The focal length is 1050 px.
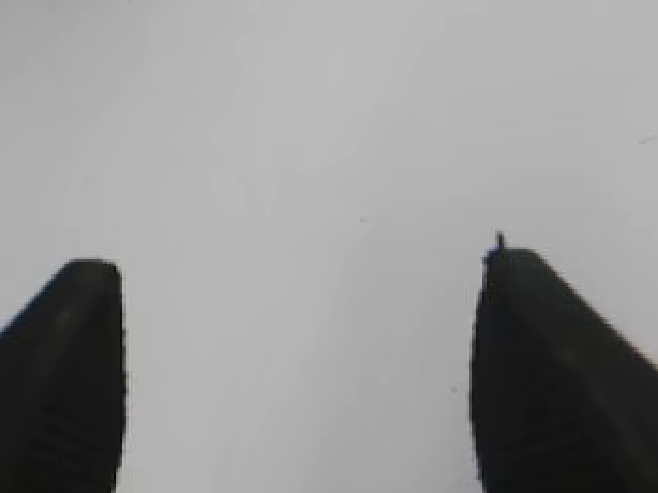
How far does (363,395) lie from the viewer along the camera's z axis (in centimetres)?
36.3

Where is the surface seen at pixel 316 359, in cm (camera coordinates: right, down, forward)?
(-0.4, 3.8, 36.8)

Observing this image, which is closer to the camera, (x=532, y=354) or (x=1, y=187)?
(x=532, y=354)

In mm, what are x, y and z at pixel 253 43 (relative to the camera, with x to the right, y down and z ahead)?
(-31, -84, 430)

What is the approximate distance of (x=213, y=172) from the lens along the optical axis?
40.2 centimetres

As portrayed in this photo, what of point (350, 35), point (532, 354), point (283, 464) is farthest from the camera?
point (350, 35)

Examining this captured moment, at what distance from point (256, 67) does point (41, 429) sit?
0.35 meters

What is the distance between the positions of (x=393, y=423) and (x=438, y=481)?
0.075 feet

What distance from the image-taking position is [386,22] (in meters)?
0.43

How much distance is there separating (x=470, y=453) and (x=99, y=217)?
15.7 cm

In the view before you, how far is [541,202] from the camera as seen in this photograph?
1.298ft

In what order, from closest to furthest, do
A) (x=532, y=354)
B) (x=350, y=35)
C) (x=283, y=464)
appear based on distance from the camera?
1. (x=532, y=354)
2. (x=283, y=464)
3. (x=350, y=35)

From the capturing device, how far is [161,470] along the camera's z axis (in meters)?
0.35

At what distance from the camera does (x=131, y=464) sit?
13.88 inches

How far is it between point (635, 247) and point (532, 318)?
299 millimetres

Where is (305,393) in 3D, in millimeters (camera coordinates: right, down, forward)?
(-8, 49, 363)

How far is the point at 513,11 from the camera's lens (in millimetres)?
437

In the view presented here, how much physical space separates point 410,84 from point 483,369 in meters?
0.31

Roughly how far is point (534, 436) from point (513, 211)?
299mm

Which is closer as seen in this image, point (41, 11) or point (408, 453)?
point (408, 453)

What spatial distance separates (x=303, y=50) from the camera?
0.43 metres

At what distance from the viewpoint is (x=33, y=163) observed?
0.40 metres

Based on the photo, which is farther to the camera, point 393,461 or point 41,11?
point 41,11
